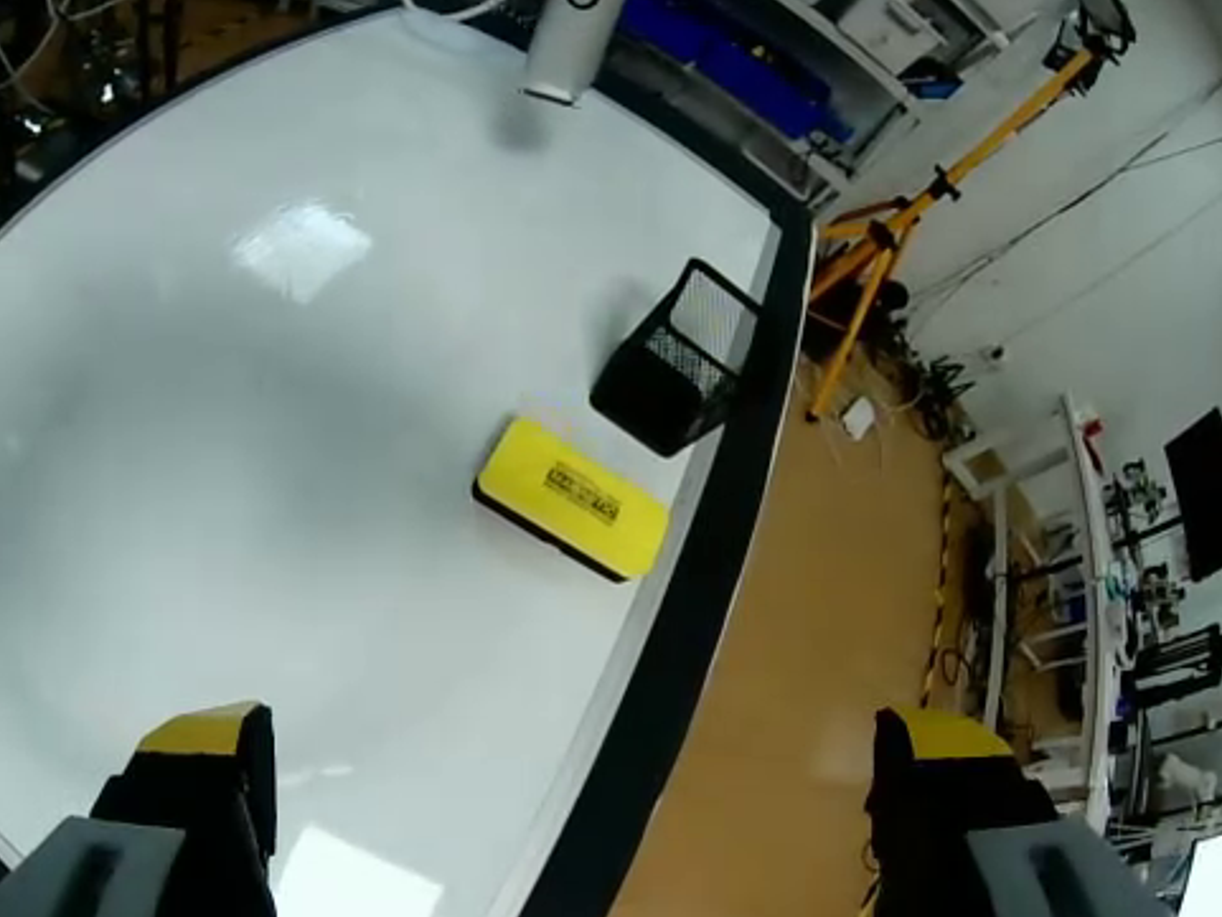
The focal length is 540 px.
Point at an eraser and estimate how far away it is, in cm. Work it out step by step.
Pixel: (567, 496)
Opposite edges: (490, 449), (657, 552)
Size in the image = sqrt((657 - 490)**2 + (552 - 449)**2) = 196 px
Actual size ~ 11.1 cm
Depth = focal length * actual size / size in the image = 540 * 11.1 / 196 = 30.6 cm
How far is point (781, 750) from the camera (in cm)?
122.9
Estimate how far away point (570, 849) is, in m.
0.248
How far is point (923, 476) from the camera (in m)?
1.958
